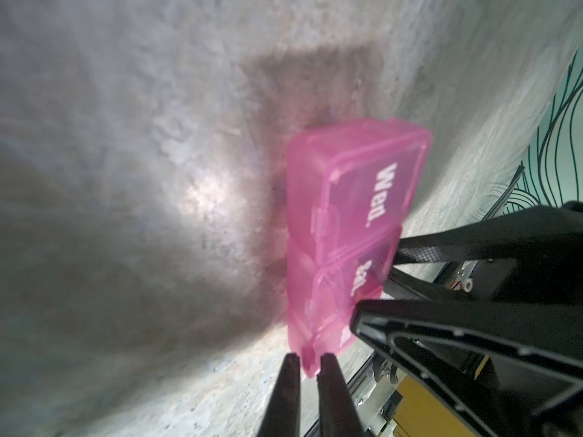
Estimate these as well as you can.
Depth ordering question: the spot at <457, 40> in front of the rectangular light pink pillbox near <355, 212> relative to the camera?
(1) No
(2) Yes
(1) No

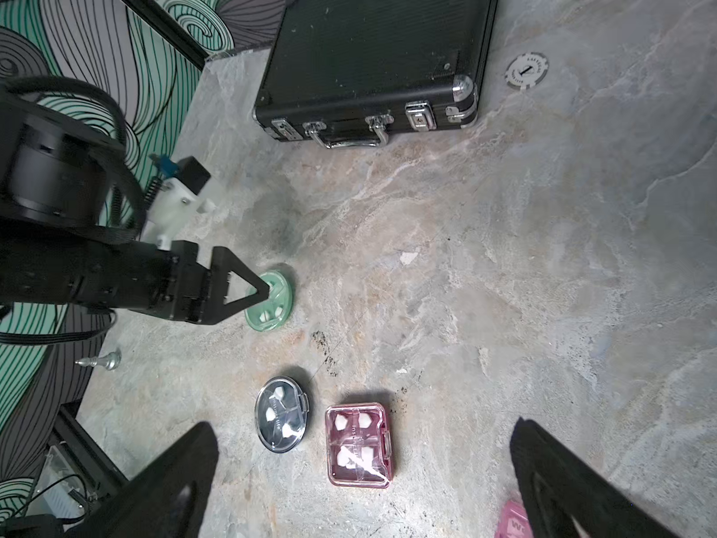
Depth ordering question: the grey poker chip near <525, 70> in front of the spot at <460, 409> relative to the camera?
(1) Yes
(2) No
(2) No

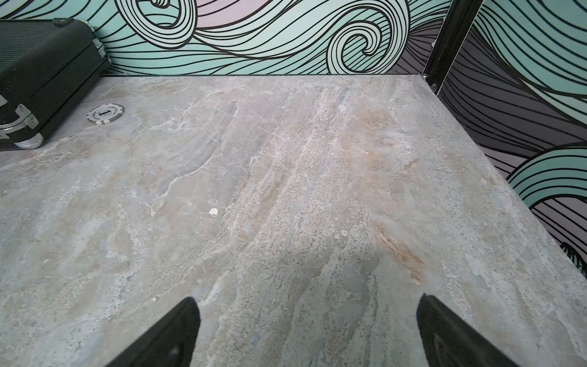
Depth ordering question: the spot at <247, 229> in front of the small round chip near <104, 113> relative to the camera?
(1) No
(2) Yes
(2) Yes

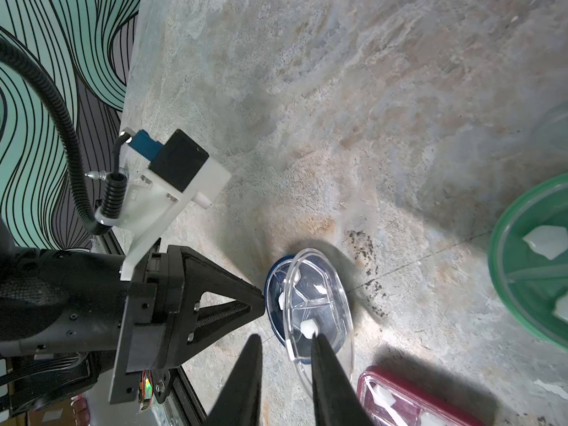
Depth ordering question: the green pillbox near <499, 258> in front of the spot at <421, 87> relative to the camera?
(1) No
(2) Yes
(2) Yes

